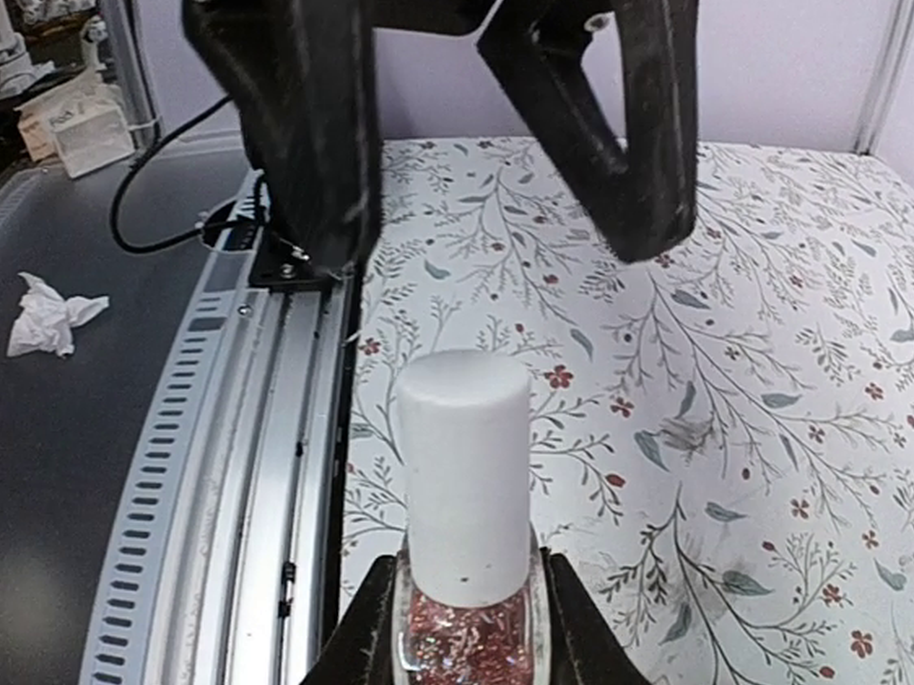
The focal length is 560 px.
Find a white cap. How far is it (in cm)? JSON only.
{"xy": [464, 402], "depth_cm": 5.9}
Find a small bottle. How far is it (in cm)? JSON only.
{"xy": [470, 594], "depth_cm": 6.6}
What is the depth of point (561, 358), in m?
0.37
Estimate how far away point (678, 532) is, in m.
0.27
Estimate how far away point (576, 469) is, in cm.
30.5
